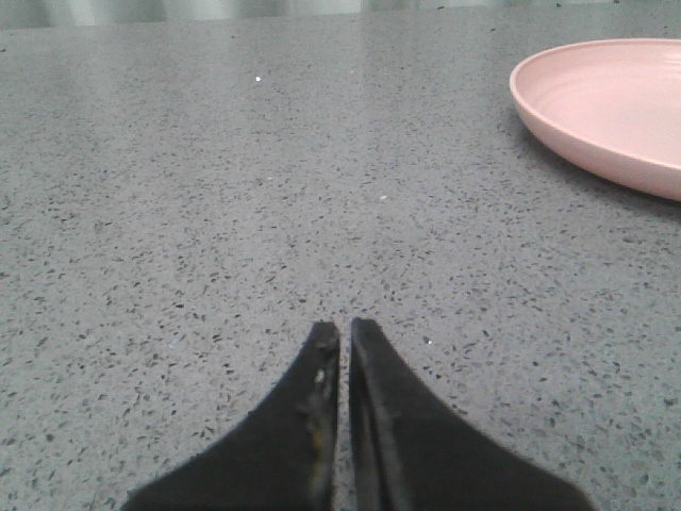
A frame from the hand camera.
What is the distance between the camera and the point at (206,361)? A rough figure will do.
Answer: 175 millimeters.
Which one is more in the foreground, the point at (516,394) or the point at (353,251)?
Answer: The point at (516,394).
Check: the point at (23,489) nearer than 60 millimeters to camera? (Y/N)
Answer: N.
